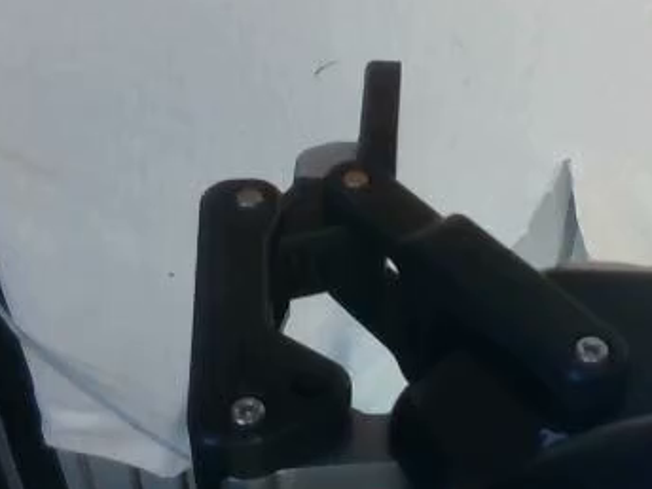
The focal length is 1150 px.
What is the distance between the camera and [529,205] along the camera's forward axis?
70.7 cm

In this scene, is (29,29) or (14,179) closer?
(29,29)

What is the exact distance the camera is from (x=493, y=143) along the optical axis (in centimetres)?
67.5

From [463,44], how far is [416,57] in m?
0.028

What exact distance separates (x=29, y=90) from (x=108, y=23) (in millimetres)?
74

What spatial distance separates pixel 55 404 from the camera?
914 mm

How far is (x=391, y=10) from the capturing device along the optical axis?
617 millimetres

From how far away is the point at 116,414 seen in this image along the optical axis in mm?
914

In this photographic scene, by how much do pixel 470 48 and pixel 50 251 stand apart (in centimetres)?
32.6

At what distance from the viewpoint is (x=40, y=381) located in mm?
894

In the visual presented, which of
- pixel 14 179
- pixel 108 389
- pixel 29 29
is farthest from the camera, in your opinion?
pixel 108 389

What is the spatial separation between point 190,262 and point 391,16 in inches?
9.64

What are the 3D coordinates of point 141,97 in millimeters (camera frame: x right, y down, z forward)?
(-106, -85, 682)

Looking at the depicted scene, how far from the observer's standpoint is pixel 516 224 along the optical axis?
28.33 inches

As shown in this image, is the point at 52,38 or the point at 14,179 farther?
the point at 14,179

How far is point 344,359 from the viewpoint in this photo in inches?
32.77

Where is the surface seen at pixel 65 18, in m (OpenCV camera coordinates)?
(-0.140, -0.123, 0.647)

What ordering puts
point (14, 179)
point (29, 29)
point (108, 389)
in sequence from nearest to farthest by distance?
point (29, 29)
point (14, 179)
point (108, 389)

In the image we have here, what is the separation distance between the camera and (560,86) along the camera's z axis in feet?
2.097

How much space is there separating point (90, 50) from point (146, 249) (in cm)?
16.0

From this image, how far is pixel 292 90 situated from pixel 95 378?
329mm

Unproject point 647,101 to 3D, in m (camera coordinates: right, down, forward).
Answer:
(0.181, -0.081, 0.639)
